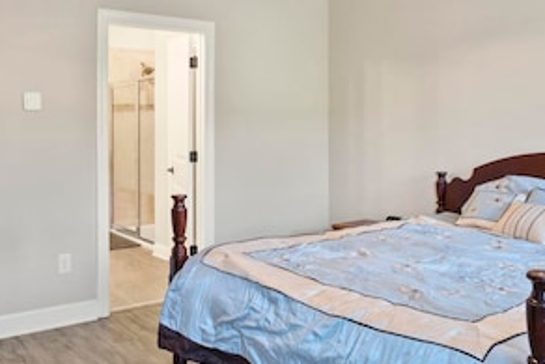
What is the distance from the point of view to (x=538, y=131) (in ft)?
13.4

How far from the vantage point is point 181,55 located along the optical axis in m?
5.30

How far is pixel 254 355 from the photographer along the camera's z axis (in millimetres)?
2607

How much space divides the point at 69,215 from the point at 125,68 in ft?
11.2

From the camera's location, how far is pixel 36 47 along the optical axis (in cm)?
406

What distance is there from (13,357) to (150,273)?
1.89 metres

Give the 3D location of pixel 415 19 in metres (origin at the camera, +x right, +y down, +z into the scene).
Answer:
(1.10, -1.26, 4.78)

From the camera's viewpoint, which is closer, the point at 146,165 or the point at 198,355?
the point at 198,355

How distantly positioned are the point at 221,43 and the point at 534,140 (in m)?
2.41

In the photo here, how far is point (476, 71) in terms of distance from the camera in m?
4.41

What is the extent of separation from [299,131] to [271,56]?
699 millimetres

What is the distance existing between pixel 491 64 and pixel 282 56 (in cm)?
177

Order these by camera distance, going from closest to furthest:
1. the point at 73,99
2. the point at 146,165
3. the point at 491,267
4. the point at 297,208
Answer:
1. the point at 491,267
2. the point at 73,99
3. the point at 297,208
4. the point at 146,165

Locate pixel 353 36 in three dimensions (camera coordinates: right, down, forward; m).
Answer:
(0.70, -1.25, 5.33)

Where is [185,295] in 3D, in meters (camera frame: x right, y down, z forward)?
(-0.40, 0.51, 3.03)

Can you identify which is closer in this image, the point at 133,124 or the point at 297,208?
the point at 297,208

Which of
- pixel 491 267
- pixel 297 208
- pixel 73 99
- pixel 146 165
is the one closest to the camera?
pixel 491 267

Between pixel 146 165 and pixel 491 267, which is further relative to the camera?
pixel 146 165

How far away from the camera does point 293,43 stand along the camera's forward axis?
17.6 feet

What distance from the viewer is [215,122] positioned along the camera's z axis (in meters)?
4.96

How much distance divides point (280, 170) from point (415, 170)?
3.76 ft

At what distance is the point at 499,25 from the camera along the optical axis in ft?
13.9

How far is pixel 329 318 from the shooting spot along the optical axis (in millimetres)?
2293
